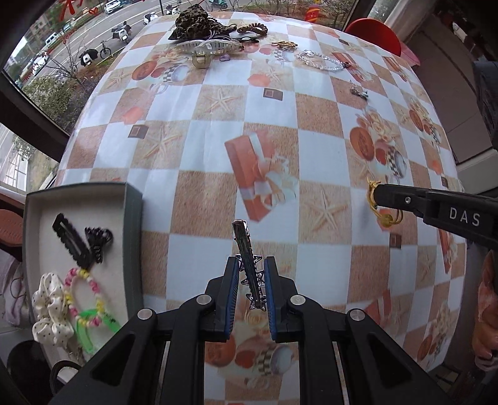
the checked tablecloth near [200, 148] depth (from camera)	20.2 cm
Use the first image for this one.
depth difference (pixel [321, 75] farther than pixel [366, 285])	7.1 cm
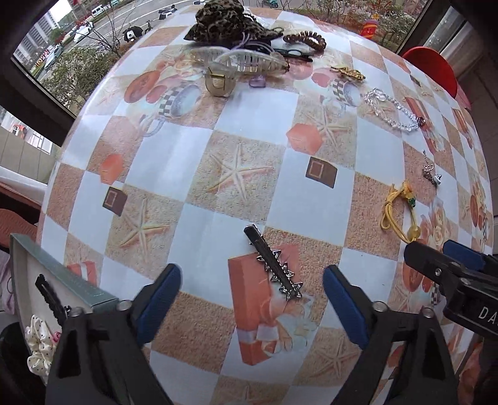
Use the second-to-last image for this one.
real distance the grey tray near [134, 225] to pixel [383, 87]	46.0 cm
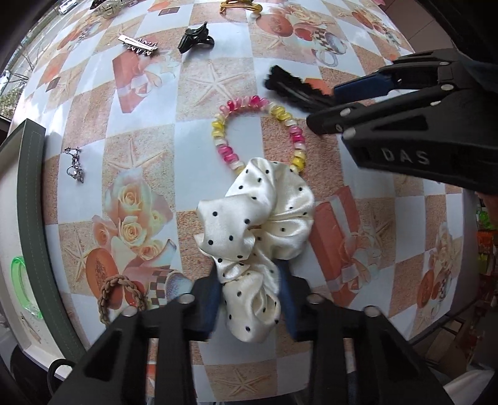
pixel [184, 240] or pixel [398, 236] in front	Pixel [184, 240]
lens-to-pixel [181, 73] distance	12.4 cm
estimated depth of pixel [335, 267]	14.0 cm
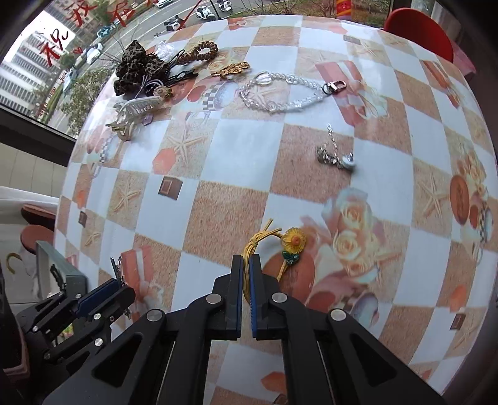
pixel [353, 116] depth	14.1 cm
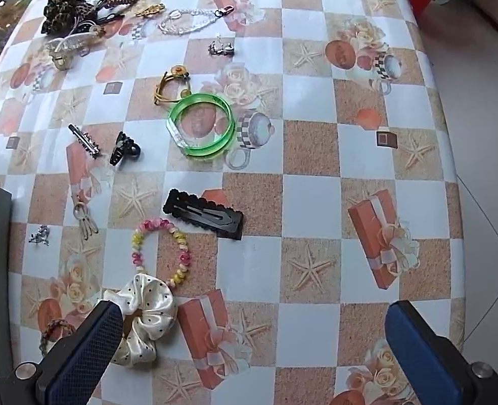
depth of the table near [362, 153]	33.3 cm
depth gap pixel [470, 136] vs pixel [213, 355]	63.9 cm
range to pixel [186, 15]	40.1 cm
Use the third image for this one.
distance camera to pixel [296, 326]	6.6 cm
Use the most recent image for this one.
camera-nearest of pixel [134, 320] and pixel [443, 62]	Pixel [134, 320]
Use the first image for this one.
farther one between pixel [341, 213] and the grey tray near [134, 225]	Pixel [341, 213]
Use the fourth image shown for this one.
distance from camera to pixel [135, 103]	18.5 cm
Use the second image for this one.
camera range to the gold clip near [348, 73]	16.6 cm
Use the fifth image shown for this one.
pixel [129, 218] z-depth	32.6 cm
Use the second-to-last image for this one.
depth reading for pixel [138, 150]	19.9 cm
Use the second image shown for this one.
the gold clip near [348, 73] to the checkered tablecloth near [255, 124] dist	15.0 cm
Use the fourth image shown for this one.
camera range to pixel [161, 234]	17.3 cm
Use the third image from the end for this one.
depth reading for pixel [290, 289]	8.6 cm
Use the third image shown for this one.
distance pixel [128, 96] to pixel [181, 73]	4.9 cm
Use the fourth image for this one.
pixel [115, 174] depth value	20.5 cm
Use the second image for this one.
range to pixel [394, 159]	15.1 cm
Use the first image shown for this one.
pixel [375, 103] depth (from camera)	24.6 cm
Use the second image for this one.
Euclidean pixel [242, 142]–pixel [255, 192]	4.4 cm
